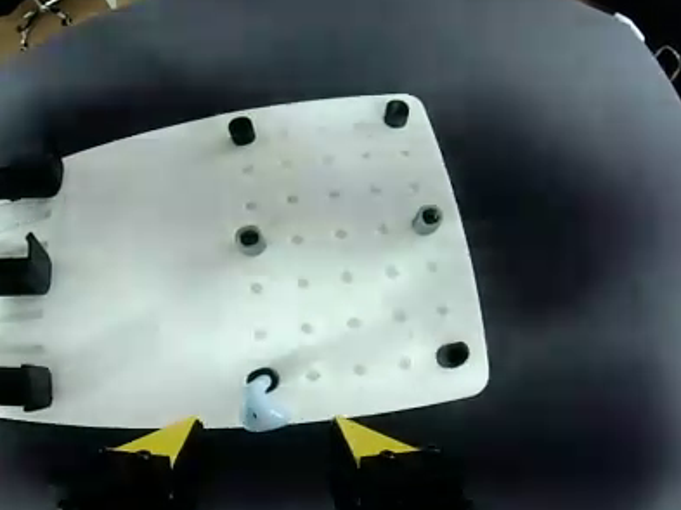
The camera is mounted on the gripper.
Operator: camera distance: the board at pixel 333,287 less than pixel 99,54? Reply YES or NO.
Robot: YES
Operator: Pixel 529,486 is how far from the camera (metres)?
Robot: 0.140 m
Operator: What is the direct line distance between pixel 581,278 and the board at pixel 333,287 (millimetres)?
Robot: 141 mm
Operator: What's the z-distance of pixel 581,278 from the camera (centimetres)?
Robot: 17.4 cm
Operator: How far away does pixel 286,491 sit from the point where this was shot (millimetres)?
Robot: 135 mm
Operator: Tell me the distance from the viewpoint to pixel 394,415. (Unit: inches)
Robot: 5.8 in
